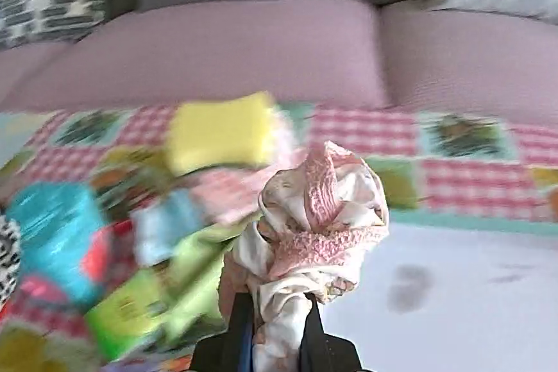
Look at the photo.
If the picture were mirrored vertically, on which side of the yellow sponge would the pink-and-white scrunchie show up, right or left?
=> Right
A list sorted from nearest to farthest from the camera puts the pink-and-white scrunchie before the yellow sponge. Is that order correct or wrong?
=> Correct
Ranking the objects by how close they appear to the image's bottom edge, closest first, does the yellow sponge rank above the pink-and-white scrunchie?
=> No
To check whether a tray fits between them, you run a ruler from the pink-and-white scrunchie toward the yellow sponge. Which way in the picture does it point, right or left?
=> Left
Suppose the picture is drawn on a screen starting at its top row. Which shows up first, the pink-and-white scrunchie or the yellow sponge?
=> The yellow sponge
